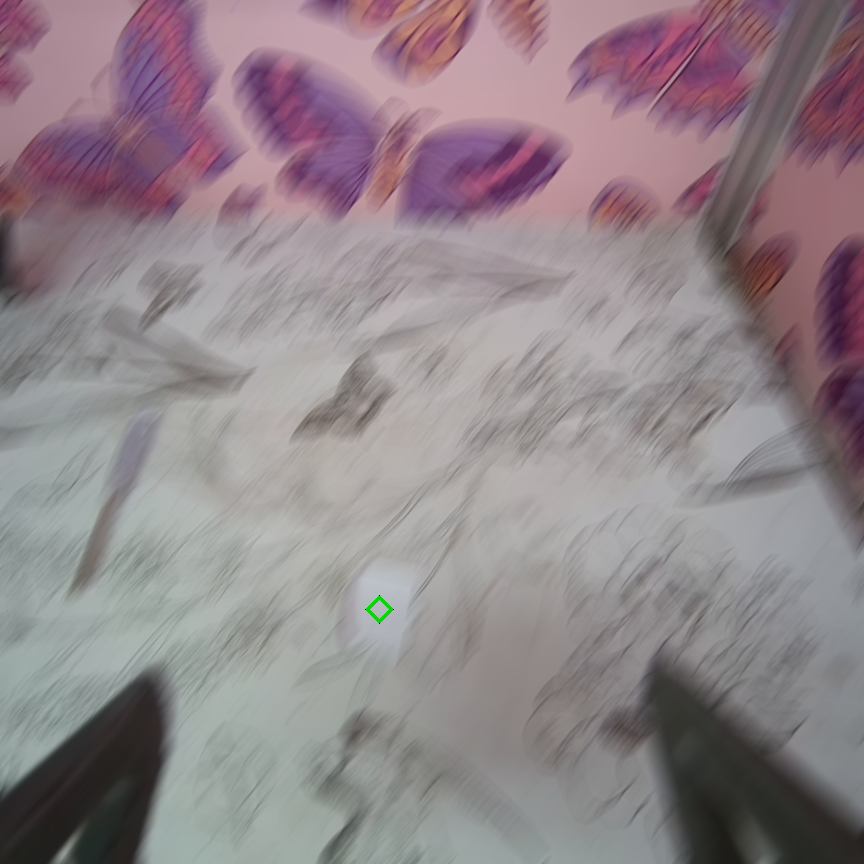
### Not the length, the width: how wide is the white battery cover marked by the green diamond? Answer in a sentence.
The real width of the white battery cover marked by the green diamond is roughly 4.8 centimetres.

